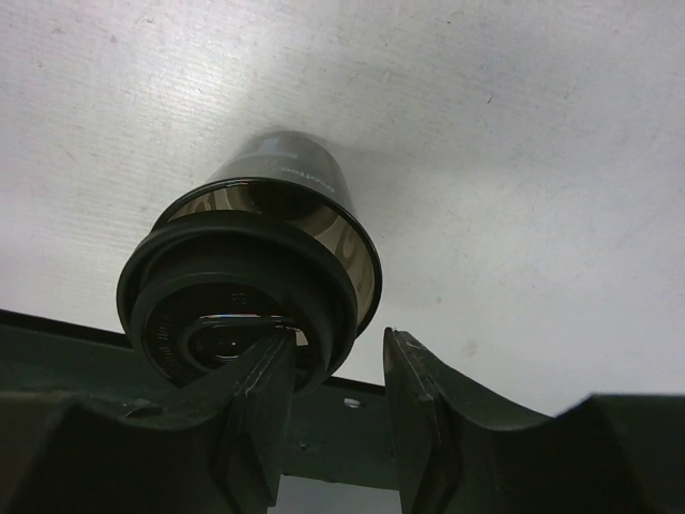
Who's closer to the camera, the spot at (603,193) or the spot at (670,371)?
spot at (603,193)
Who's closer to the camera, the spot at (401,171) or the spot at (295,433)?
spot at (401,171)
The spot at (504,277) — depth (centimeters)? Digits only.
27.7
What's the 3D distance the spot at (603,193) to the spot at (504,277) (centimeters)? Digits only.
7.6
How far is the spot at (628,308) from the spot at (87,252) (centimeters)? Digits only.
36.6
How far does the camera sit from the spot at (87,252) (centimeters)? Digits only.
26.1
